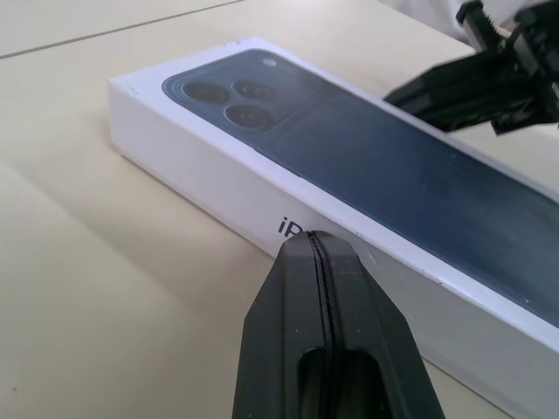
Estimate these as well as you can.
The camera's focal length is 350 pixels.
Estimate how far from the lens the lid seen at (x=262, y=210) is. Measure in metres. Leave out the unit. 0.115
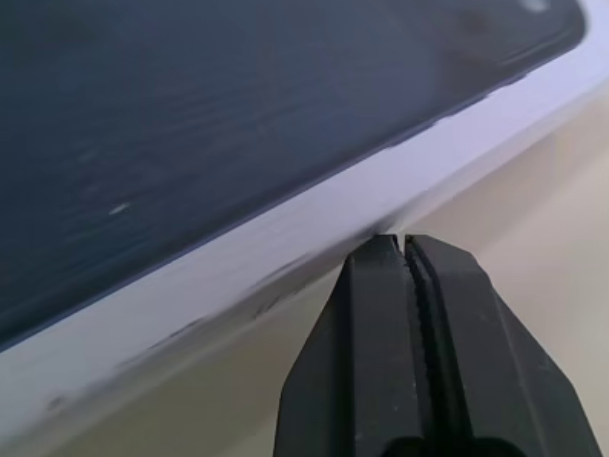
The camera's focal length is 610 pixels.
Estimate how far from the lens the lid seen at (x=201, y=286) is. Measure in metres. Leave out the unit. 0.079
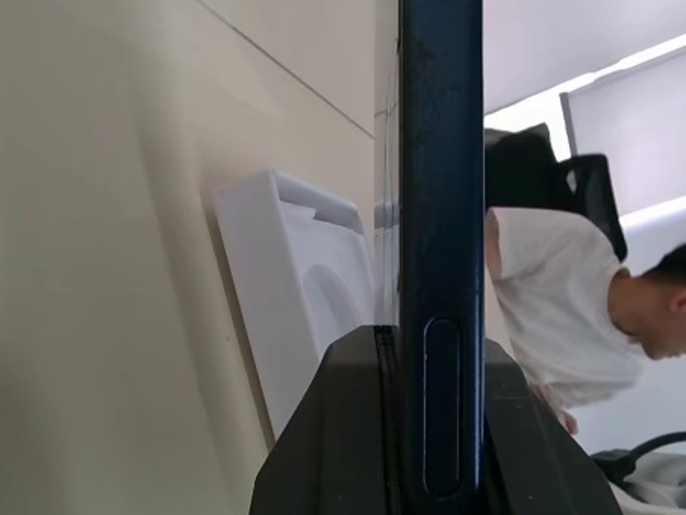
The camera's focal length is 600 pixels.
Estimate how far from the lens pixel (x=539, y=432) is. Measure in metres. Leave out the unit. 0.068
